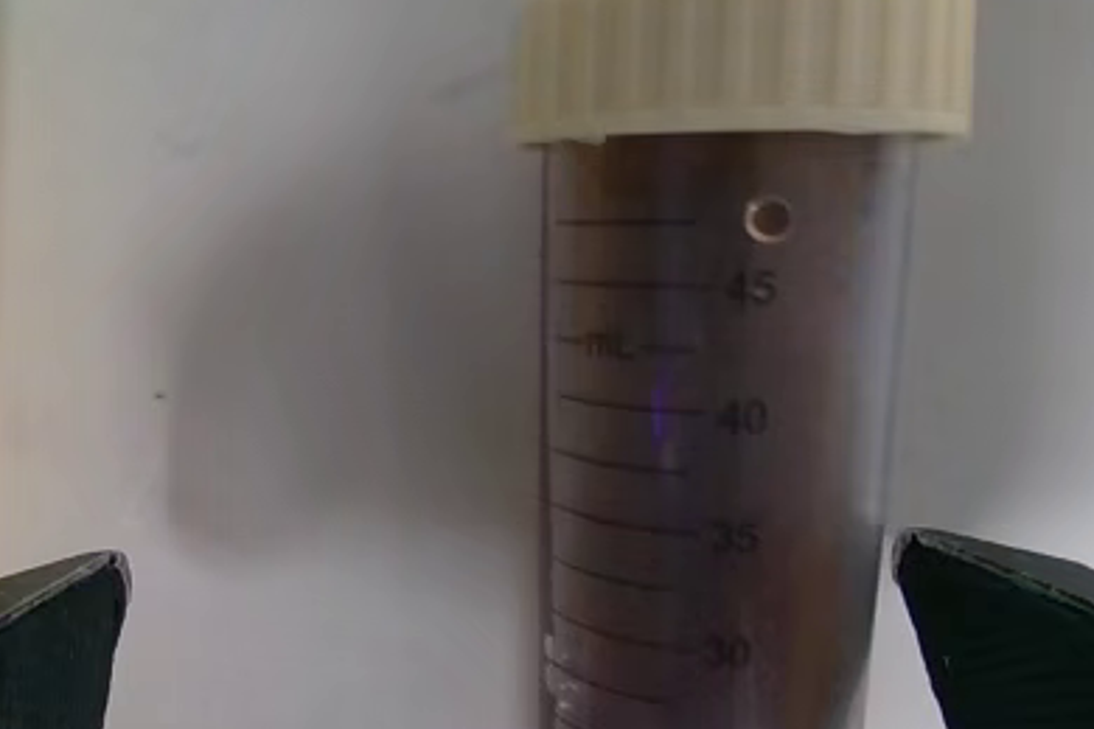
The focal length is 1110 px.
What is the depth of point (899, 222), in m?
0.08
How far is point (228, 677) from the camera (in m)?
0.12
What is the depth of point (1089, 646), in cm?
7.3
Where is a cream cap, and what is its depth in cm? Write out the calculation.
Pixel: (711, 37)
Edge pixels: (519, 42), (970, 36)
Apparent span = √((970 - 519)² + (42 - 36)²) = 451 px
Real span ≈ 3.2 cm
Distance from the camera = focal length · real span / apparent span = 1110 · 3.2 / 451 = 7.9 cm
